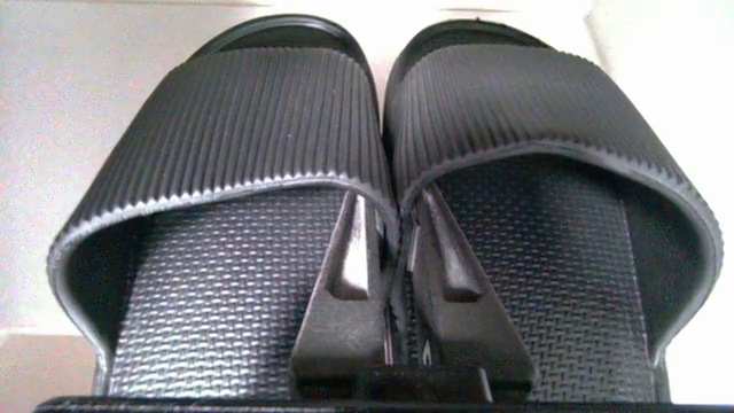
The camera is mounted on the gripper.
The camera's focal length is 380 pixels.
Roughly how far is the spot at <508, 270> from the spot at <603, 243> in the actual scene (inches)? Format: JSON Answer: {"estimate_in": 1.5}
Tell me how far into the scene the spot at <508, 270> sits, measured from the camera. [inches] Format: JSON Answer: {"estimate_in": 5.0}
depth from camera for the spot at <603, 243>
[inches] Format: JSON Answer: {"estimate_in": 5.3}
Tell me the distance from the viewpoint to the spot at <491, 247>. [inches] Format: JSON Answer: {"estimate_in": 5.2}
